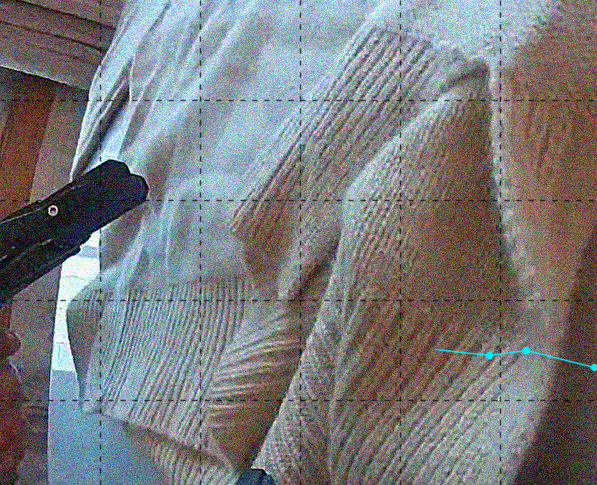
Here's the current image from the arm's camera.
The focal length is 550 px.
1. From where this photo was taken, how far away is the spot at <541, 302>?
roughly 100 millimetres
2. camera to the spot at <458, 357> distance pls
roughly 109 millimetres
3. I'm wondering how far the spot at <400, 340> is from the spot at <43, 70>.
roughly 1829 millimetres
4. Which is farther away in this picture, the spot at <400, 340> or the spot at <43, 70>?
the spot at <43, 70>
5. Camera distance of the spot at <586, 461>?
roughly 100 millimetres
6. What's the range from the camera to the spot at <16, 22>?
roughly 1531 millimetres
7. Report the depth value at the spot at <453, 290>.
roughly 113 millimetres
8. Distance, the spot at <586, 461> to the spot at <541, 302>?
roughly 38 millimetres
